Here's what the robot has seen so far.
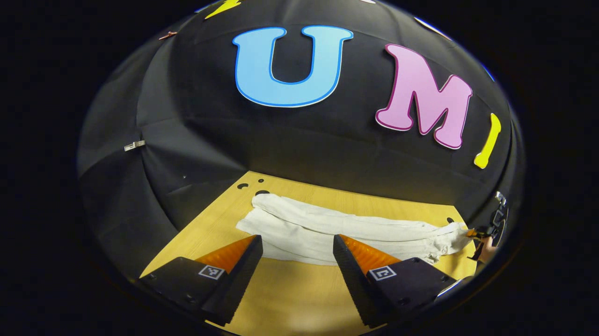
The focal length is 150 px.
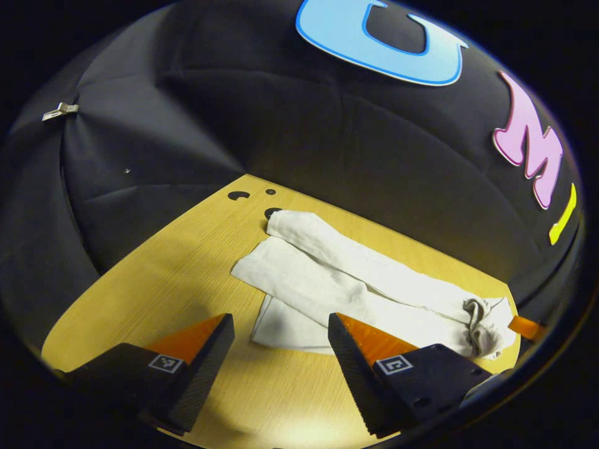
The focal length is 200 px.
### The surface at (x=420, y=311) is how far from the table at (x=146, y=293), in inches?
15.6 in

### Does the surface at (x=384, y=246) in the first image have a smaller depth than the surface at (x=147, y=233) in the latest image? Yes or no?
yes

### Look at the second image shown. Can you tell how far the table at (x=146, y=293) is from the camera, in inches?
6.4 in

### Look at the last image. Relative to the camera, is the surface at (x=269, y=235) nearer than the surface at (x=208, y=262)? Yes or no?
no

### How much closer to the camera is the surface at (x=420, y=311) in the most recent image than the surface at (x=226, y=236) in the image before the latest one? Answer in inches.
3.2 in

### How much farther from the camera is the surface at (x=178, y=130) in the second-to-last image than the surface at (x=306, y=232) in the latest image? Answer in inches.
5.7 in

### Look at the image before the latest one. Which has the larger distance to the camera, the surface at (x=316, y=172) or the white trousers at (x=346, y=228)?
the surface at (x=316, y=172)

